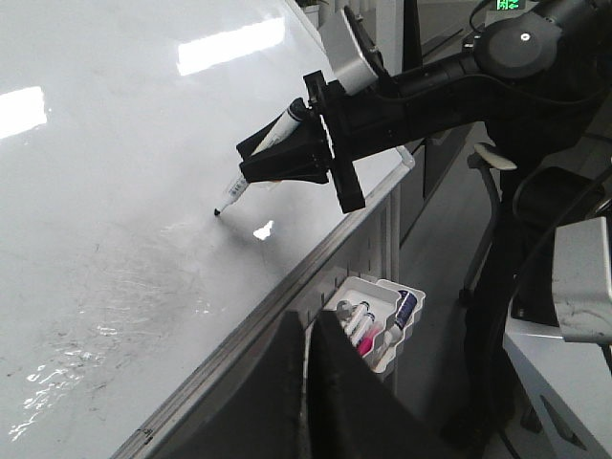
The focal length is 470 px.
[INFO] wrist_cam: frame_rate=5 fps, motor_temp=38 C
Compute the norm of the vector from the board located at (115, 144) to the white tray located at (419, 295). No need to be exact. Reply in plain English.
Straight line: 54 centimeters.
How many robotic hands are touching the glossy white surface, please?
Just one.
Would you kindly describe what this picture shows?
A black robotic hand holds a marker against a glossy white surface, with a small white container of items nearby.
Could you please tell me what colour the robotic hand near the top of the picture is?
The robotic hand is black.
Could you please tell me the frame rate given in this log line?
The frame rate is 5 fps.
